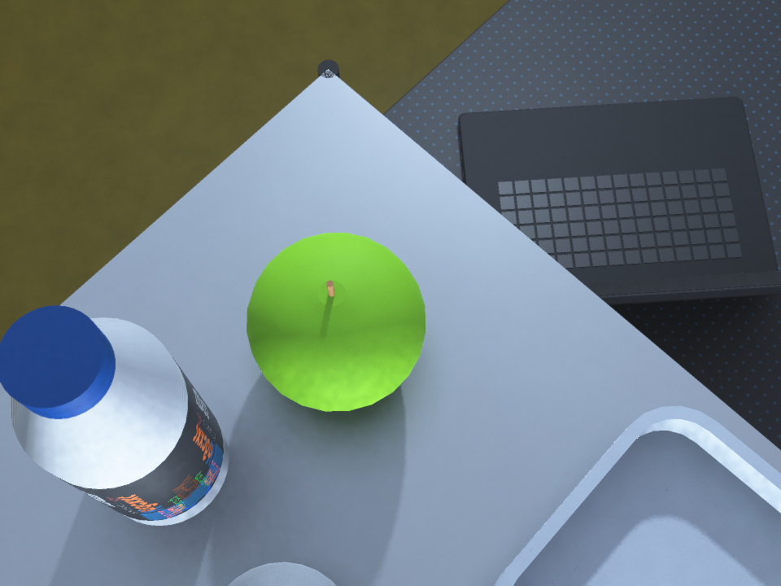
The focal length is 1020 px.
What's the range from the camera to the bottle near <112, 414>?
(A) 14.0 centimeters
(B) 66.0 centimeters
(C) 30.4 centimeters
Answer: (C)
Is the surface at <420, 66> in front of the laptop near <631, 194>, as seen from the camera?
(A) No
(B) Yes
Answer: (A)
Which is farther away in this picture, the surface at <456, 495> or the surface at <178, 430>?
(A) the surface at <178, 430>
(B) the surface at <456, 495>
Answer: (B)
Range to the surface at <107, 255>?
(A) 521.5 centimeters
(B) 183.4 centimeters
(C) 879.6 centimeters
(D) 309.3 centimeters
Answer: (B)
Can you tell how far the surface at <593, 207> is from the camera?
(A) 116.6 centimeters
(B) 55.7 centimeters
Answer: (A)
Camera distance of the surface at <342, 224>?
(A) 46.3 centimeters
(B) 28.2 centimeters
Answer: (A)
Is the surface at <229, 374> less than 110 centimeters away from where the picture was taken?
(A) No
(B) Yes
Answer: (B)
